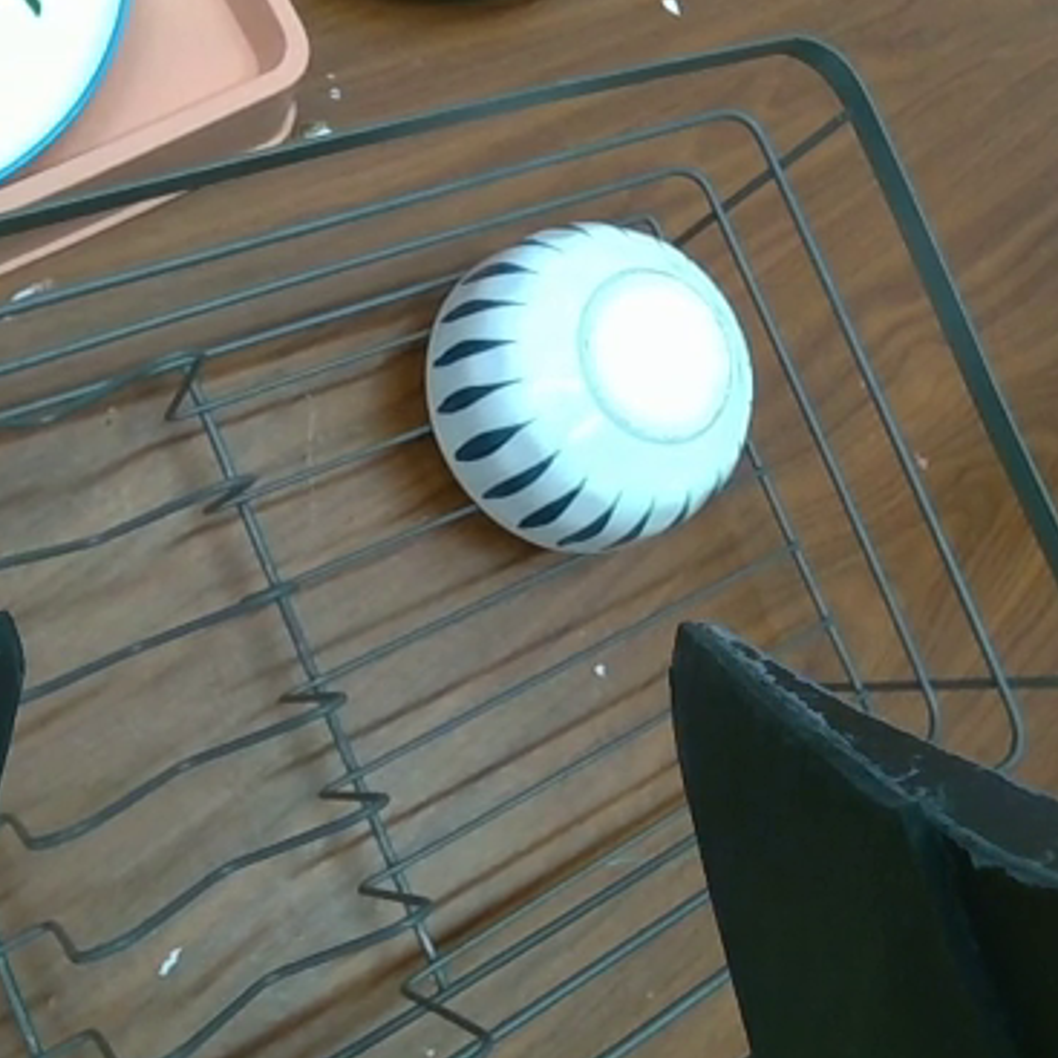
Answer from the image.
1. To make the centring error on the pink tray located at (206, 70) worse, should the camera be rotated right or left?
Right.
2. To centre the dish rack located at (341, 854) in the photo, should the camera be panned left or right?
Left.
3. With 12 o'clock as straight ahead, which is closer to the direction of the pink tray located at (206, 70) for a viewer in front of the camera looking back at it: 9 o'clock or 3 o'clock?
3 o'clock.
